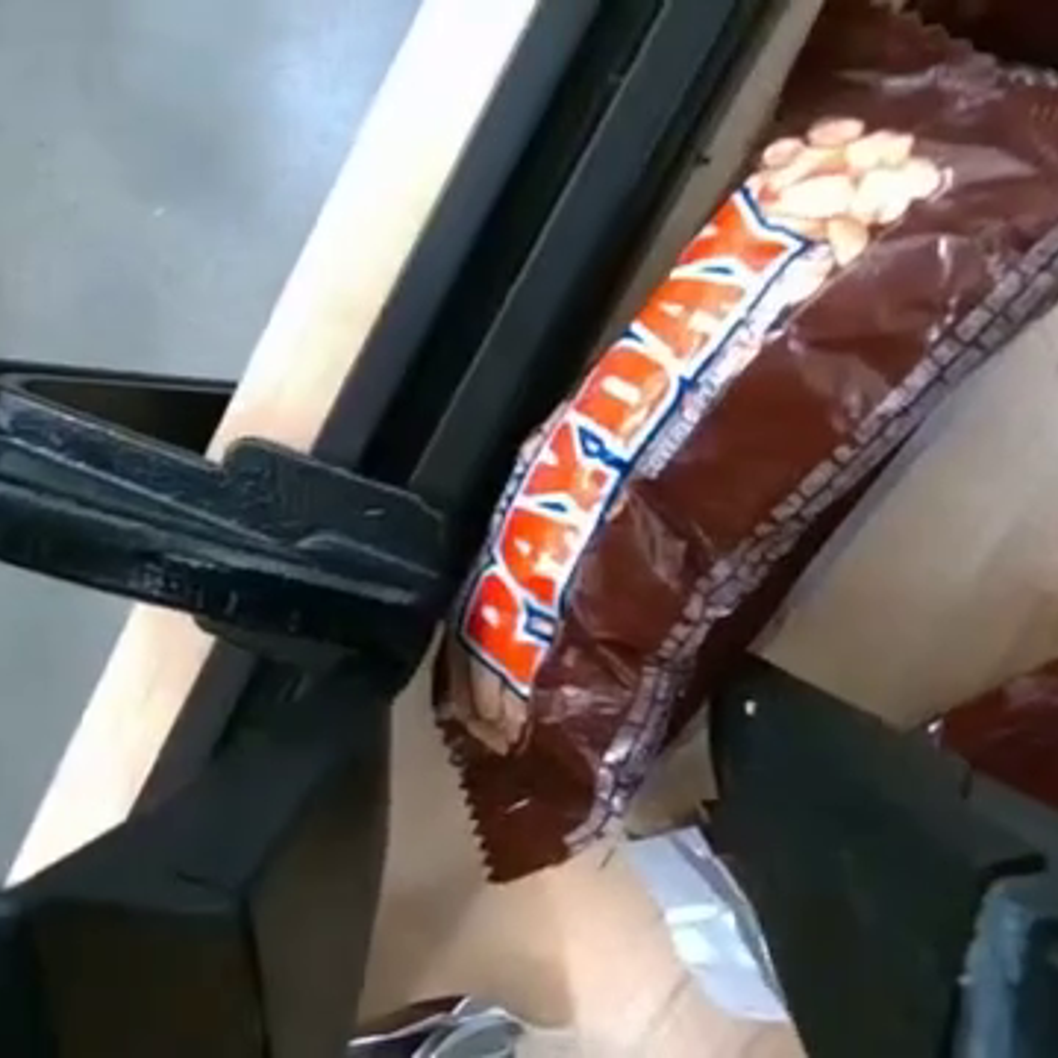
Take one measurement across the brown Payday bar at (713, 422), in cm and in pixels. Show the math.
Actual size ≈ 9.0 cm
Endpoints: (445, 730), (1025, 66)
Apparent size = √((1025 − 445)² + (730 − 66)²) = 882 px
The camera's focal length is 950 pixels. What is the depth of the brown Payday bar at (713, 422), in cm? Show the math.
Distance from the camera = focal length × actual size / apparent size = 950 × 9.0 / 882 = 9.7 cm
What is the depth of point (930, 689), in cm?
11.1
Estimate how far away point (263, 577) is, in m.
0.100
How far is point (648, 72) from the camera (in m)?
0.102
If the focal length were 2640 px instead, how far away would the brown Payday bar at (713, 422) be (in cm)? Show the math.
Distance from the camera = focal length × actual size / apparent size = 2640 × 9.0 / 882 = 26.9 cm
